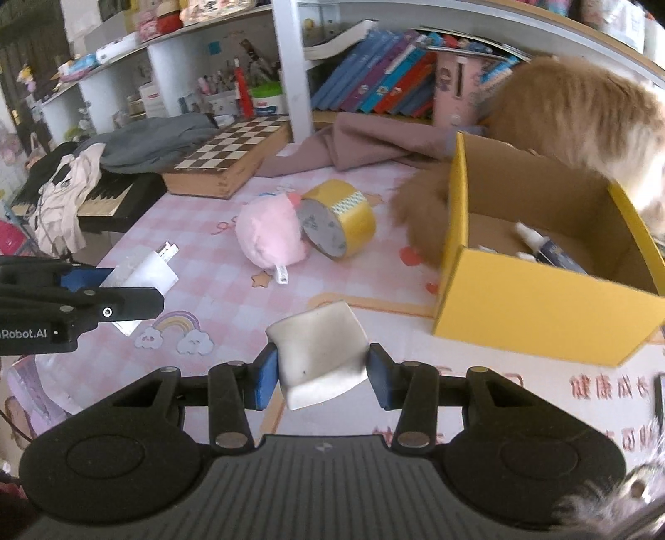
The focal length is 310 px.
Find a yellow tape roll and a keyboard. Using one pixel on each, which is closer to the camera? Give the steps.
Yellow tape roll: pixel (338, 218), depth ≈ 30.7 cm
Keyboard: pixel (99, 203), depth ≈ 53.6 cm
Comparison: 30.7 < 53.6
Closer: yellow tape roll
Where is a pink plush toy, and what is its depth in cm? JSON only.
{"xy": [270, 237], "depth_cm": 31.7}
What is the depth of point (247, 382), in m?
0.100
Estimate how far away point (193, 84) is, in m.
0.744
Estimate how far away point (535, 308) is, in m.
0.206
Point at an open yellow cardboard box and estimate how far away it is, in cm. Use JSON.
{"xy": [536, 307], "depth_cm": 20.5}
